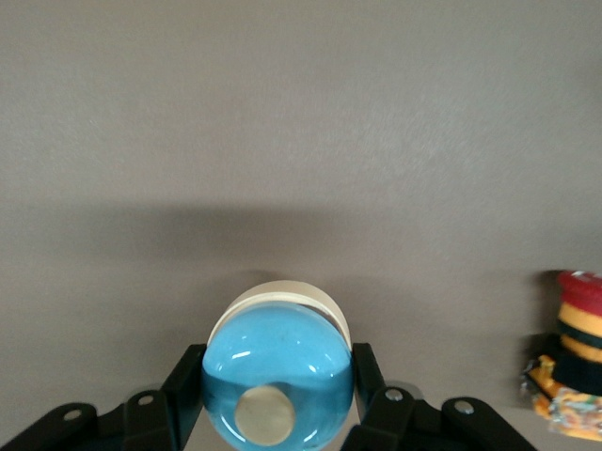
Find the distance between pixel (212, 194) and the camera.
7.6 in
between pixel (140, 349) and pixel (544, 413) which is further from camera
pixel (140, 349)
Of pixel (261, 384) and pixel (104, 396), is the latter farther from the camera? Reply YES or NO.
YES
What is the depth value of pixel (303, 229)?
7.7 in
